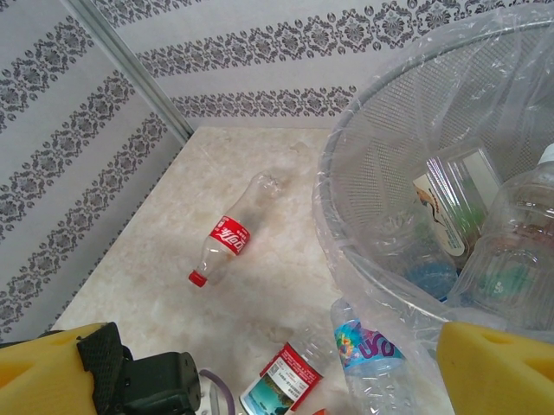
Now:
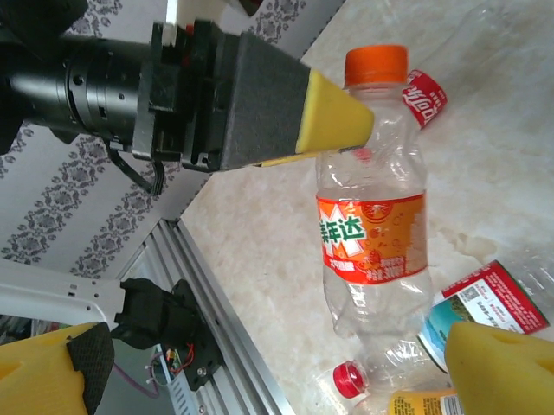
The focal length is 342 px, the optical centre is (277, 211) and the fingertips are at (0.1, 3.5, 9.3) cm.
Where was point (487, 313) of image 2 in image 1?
[285, 379]
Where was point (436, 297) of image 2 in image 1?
[256, 379]
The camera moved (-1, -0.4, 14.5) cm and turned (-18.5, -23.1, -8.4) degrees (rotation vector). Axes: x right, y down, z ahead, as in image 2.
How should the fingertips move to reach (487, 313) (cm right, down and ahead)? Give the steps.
Match in image 1: (285, 379)
Lens distortion: small
With the camera's turn undone = (285, 379) rotated by (18.5, 23.1, 8.4) degrees = (407, 273)
Shift in x = 407 - 487 = -80 px
Pixels from centre = 407 - 277 = 130 px
Depth = (focal length × move right - pixels from centre × move ahead) / shift = (342 × (-1) - 130 × 14.5) / (-80) = (-342 - 1885) / (-80) = -2227 / (-80) = 27.8 cm
Right of the camera ≈ 17.4 cm
Down from the camera ≈ 8.4 cm
From the fingertips = (right, down, depth) - fingertips = (17.4, 8.4, 27.8) - (0.1, 3.5, 9.3) = (17.3, 4.9, 18.5) cm
Between the fingers? no
